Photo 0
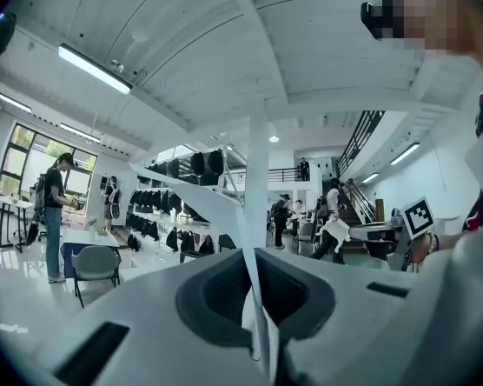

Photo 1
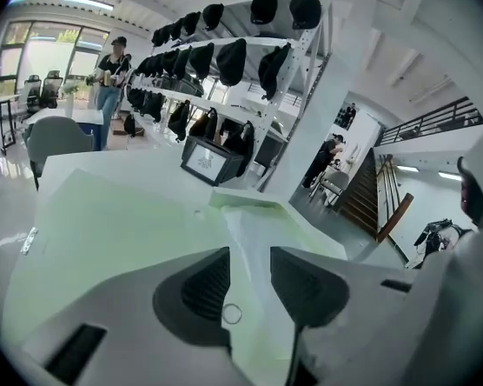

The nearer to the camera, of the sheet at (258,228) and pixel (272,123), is the sheet at (258,228).
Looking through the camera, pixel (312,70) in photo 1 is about 0.53 m away.
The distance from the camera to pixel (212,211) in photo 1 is 0.31 m.
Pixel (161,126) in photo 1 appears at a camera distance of 1.08 m.
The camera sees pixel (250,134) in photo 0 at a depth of 1.68 m.
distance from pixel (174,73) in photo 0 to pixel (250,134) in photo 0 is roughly 1.36 m
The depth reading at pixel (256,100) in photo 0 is 1.72 m.
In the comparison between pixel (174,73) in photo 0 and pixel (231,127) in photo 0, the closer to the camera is pixel (174,73) in photo 0.
